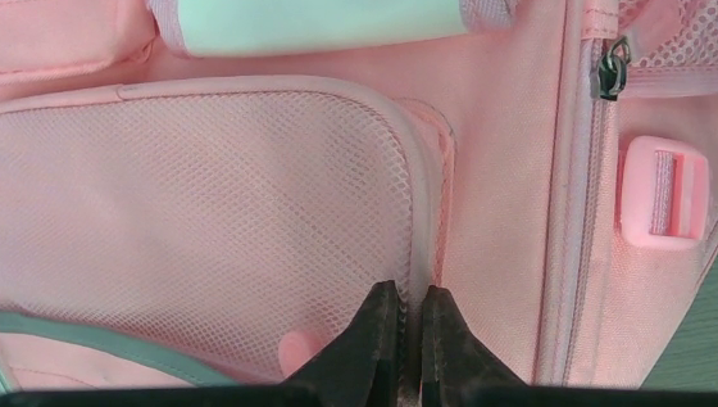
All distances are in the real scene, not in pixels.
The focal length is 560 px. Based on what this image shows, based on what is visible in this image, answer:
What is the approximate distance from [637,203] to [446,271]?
0.209ft

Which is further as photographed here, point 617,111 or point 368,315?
point 617,111

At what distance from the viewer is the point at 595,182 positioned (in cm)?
14.9

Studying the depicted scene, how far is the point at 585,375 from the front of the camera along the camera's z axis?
16.3cm

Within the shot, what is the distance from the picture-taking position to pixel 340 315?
0.486 feet

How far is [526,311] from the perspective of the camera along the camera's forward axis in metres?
0.15

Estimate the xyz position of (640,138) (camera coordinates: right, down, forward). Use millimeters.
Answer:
(86, -20, 161)

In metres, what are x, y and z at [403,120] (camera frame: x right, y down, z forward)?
(0.011, -0.020, 0.135)

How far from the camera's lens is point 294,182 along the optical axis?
0.15 metres

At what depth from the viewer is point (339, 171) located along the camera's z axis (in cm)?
14.2

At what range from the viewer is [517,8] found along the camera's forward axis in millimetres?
144

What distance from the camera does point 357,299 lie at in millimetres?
145

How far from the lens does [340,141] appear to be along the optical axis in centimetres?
14.0

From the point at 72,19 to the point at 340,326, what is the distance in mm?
117

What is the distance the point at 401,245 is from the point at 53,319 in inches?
4.79

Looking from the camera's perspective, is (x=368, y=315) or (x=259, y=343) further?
(x=259, y=343)

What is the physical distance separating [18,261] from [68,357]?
0.04 m

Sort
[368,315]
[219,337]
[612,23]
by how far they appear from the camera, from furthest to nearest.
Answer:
1. [219,337]
2. [612,23]
3. [368,315]

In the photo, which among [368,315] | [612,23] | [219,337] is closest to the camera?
[368,315]

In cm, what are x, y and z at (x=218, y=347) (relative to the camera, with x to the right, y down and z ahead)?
(-4.1, 4.3, 16.8)

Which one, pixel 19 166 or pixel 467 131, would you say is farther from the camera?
pixel 19 166

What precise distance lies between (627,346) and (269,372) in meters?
0.11

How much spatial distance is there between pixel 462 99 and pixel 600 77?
37 millimetres
